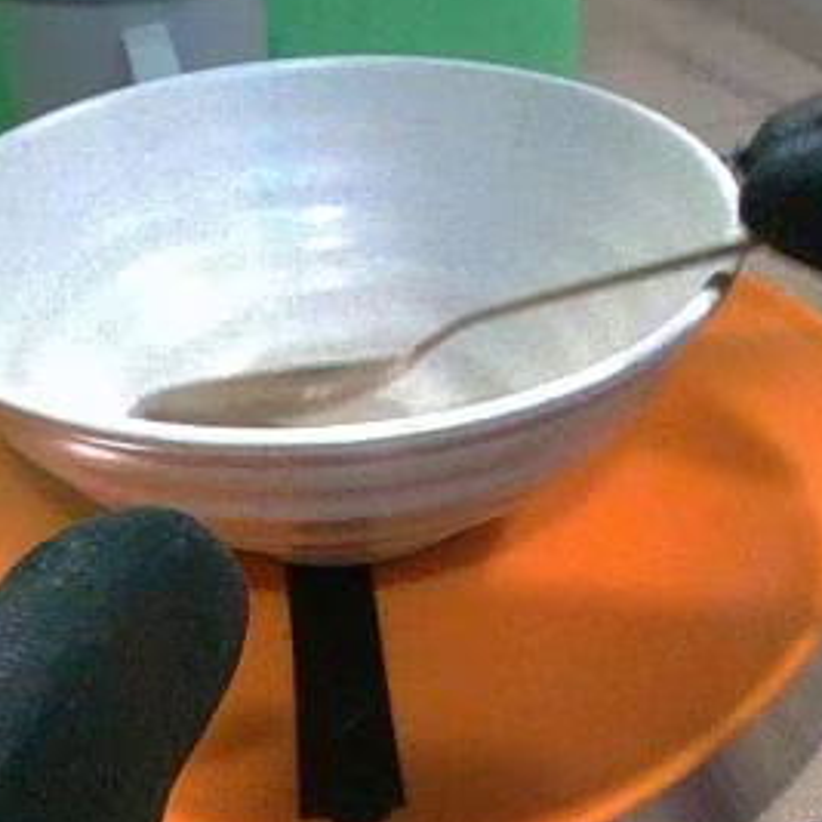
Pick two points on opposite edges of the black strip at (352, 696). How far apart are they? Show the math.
Real span ≈ 1.5 cm
Endpoints: (297, 700), (386, 695)
Span in the image = sqrt((386 - 297)^2 + (700 - 695)^2) = 89 px
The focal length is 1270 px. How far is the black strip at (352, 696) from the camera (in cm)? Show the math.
Depth = focal length * real span / span in the image = 1270 * 1.5 / 89 = 21.4 cm
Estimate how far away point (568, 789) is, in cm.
19.8
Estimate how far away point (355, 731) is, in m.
0.210
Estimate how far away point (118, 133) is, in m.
0.280
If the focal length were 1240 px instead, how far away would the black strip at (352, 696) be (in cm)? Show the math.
Depth = focal length * real span / span in the image = 1240 * 1.5 / 89 = 20.9 cm
